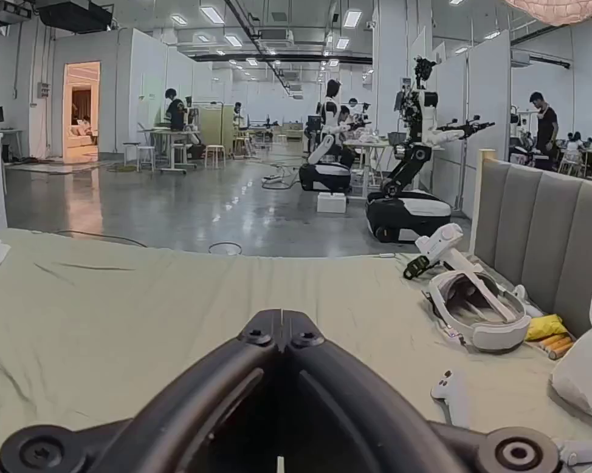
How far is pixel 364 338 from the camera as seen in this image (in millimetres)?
738

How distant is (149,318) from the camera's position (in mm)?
758

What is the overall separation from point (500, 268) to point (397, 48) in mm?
5545

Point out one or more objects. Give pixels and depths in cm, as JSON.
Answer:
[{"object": "bed", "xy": [143, 303], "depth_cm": 81.5}, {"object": "white controller", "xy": [452, 388], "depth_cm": 52.9}, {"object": "white headset", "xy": [478, 306], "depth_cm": 80.8}]

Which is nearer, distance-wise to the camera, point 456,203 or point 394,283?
point 394,283

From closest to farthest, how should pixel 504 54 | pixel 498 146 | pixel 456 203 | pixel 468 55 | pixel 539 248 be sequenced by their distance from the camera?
pixel 539 248 → pixel 504 54 → pixel 498 146 → pixel 468 55 → pixel 456 203

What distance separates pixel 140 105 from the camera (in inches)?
250.68

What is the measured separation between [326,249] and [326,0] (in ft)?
22.484

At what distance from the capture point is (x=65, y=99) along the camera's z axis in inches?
237.08

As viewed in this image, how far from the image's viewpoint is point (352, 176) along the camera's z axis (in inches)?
193.65

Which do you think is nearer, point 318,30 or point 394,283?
point 394,283

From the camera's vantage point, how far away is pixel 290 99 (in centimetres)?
700.5

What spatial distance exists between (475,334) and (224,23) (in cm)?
786.9

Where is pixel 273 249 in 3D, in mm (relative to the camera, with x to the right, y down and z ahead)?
(-172, 99, 2634)

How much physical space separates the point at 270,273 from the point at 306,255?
146.9 cm

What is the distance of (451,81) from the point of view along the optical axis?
3.337 metres

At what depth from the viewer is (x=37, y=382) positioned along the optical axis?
0.481 m

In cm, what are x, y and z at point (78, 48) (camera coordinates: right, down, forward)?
(-479.1, -385.7, 572.4)
